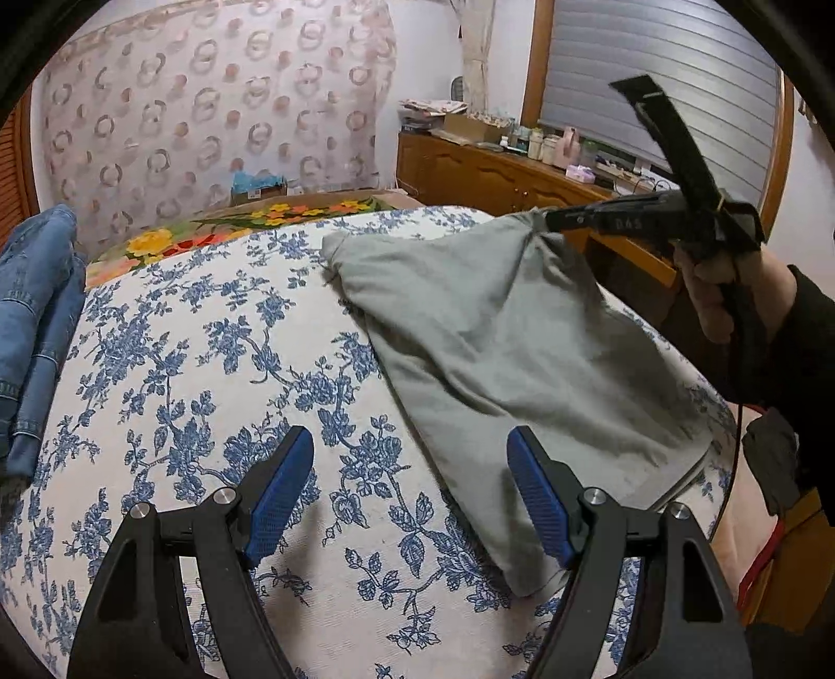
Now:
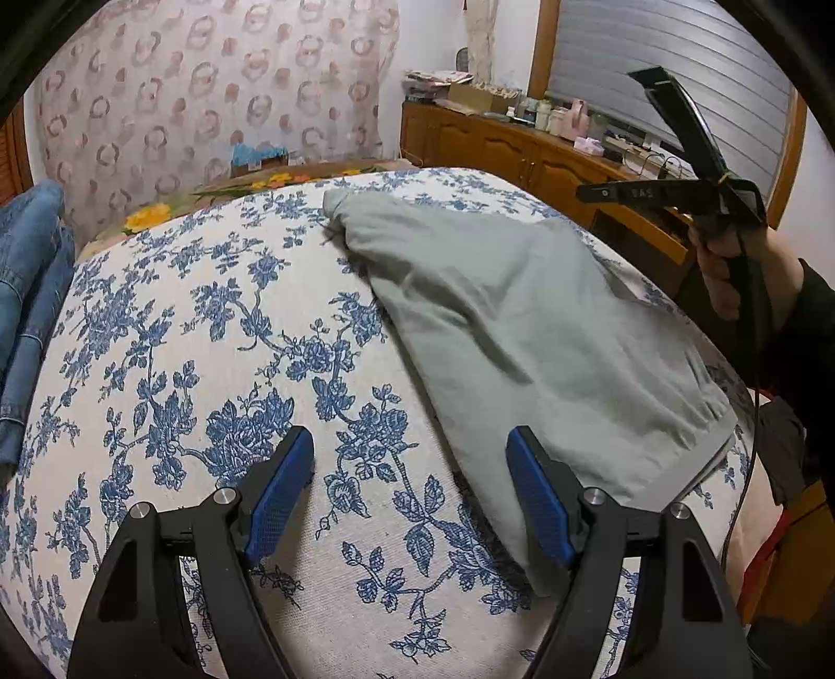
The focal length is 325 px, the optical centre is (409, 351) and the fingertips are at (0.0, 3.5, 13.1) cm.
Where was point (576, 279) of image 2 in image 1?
[557, 318]
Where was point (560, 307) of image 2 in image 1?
[542, 341]
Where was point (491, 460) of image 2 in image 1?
[475, 481]
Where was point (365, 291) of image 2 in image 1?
[363, 332]
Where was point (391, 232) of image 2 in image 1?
[384, 279]
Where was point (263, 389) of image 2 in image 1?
[275, 418]
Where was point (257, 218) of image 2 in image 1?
[262, 257]
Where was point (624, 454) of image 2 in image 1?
[594, 474]
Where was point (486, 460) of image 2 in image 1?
[470, 481]
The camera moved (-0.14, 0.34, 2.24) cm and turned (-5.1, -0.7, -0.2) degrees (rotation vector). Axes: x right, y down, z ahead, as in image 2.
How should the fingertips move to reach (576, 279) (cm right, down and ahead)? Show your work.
In image 1: (557, 318)
Lens distortion: too large to triangulate
Depth by eye ≈ 20.6 cm
Right of the camera ≈ 12.0 cm
Down from the camera ≈ -5.2 cm
Offset = (right, down, depth) − fingertips = (12.0, -5.2, 20.6) − (0.0, 3.5, 13.1) = (12.0, -8.7, 7.5) cm
Between the fingers? no
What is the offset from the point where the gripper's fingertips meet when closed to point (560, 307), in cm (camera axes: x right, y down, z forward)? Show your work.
In image 1: (542, 341)
Lens distortion: too large to triangulate
Depth by eye ≈ 17.8 cm
Right of the camera ≈ 9.1 cm
Down from the camera ≈ -2.6 cm
Offset = (right, down, depth) − fingertips = (9.1, -2.6, 17.8) − (0.0, 3.5, 13.1) = (9.1, -6.1, 4.7) cm
Between the fingers? no
